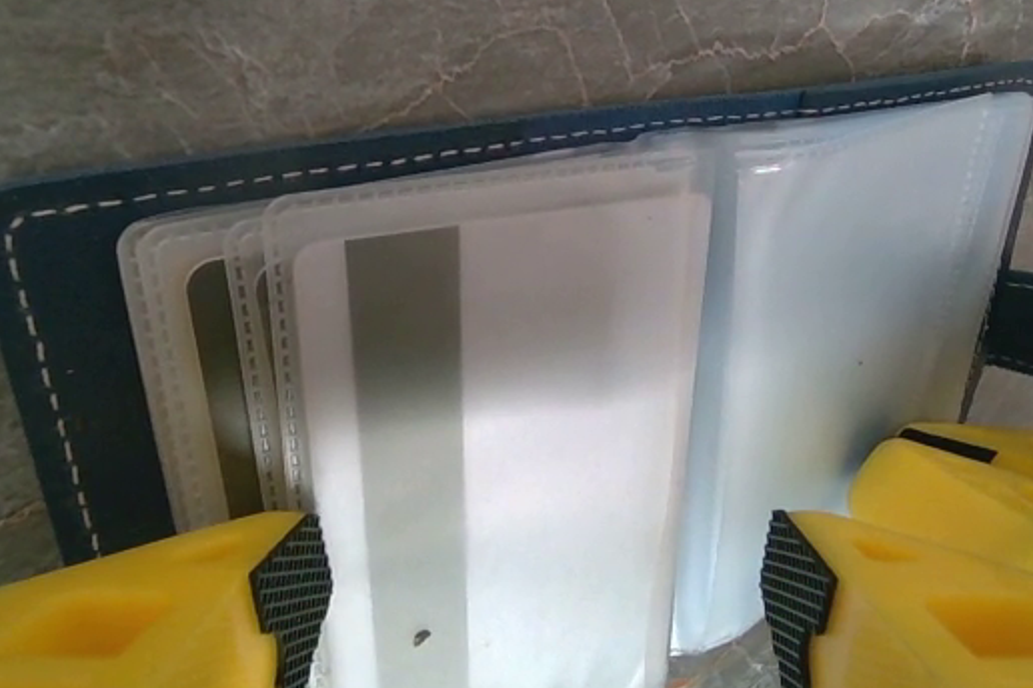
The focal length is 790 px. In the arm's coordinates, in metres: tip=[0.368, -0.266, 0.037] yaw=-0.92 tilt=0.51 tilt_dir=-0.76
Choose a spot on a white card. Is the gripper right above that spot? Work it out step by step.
White card: pixel (559, 433)
Where the gripper would land: (495, 488)
Gap right in the picture ≈ 0.010 m
Gap up in the picture ≈ 0.006 m
Picture right, in the arm's axes = (cos(yaw), sin(yaw)) = (cos(-0.92), sin(-0.92)) = (0.606, -0.796)
Picture up, in the arm's axes = (-sin(yaw), cos(yaw)) = (0.796, 0.606)
Move = gap right · picture right + gap up · picture up = 0.010 · (0.606, -0.796) + 0.006 · (0.796, 0.606) = (0.011, -0.004) m
New position = tip + move = (0.368, -0.266) + (0.011, -0.004) = (0.379, -0.270) m
Distance to move = √(0.011² + (-0.004)²) = 0.012 m
Lined up (within 0.02 m)? 0.012 < 0.02, so yes
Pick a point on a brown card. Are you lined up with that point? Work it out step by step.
Brown card: pixel (223, 375)
Where the gripper would land: (495, 488)
Gap right in the picture ≈ -0.030 m
Gap up in the picture ≈ 0.025 m
Picture right, in the arm's axes = (cos(yaw), sin(yaw)) = (cos(-0.92), sin(-0.92)) = (0.606, -0.796)
Picture up, in the arm's axes = (-sin(yaw), cos(yaw)) = (0.796, 0.606)
Move = gap right · picture right + gap up · picture up = -0.030 · (0.606, -0.796) + 0.025 · (0.796, 0.606) = (0.002, 0.039) m
New position = tip + move = (0.368, -0.266) + (0.002, 0.039) = (0.370, -0.227) m
Distance to move = √(0.002² + 0.039²) = 0.039 m
Lined up (within 0.02 m)? 0.039 ≥ 0.02, so no
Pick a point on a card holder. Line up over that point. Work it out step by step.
Card holder: pixel (41, 353)
Where the gripper would land: (495, 488)
Gap right in the picture ≈ -0.047 m
Gap up in the picture ≈ 0.029 m
Picture right, in the arm's axes = (cos(yaw), sin(yaw)) = (cos(-0.92), sin(-0.92)) = (0.606, -0.796)
Picture up, in the arm's axes = (-sin(yaw), cos(yaw)) = (0.796, 0.606)
Move = gap right · picture right + gap up · picture up = -0.047 · (0.606, -0.796) + 0.029 · (0.796, 0.606) = (-0.005, 0.055) m
New position = tip + move = (0.368, -0.266) + (-0.005, 0.055) = (0.363, -0.211) m
Distance to move = √((-0.005)² + 0.055²) = 0.055 m
Lined up already (within 0.02 m)? 0.055 ≥ 0.02, so no
